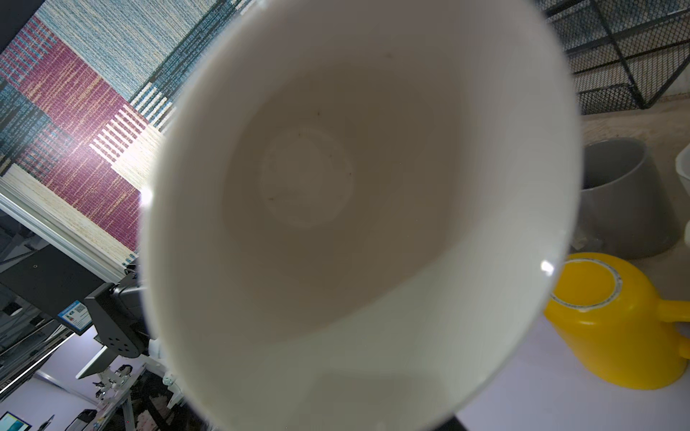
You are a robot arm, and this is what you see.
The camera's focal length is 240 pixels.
Q: Which one is less deep in the scene, the point at (581,343) or the grey mug seen at (624,198)?
A: The point at (581,343)
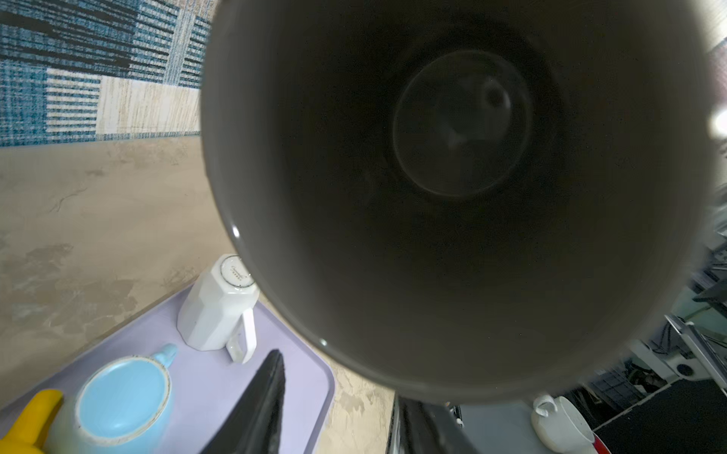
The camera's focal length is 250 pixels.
Q: Which one is less deep in the scene, the point at (638,411) or the upside-down white faceted mug seen at (216,310)?
A: The upside-down white faceted mug seen at (216,310)
